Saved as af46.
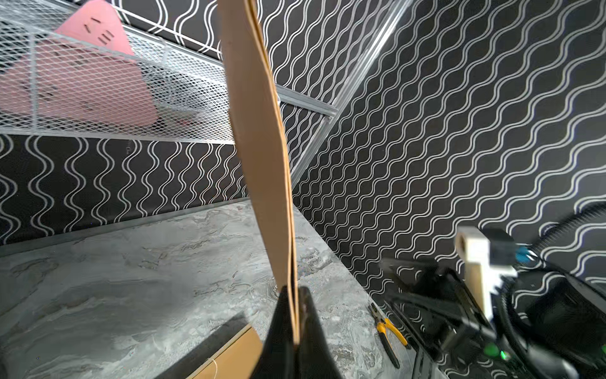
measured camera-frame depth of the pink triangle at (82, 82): 8.6 in
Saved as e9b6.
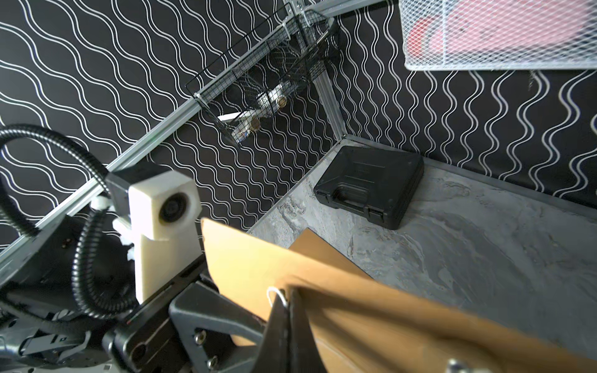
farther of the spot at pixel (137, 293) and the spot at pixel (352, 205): the spot at pixel (352, 205)
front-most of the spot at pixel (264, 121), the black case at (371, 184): the black case at (371, 184)
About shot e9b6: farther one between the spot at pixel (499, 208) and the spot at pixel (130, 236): the spot at pixel (499, 208)
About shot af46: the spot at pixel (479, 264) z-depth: 9.5 in
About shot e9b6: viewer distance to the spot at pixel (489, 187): 17.9 in
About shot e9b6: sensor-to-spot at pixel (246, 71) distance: 23.0 in
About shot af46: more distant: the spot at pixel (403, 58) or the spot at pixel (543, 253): the spot at pixel (403, 58)
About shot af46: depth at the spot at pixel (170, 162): 20.7 in
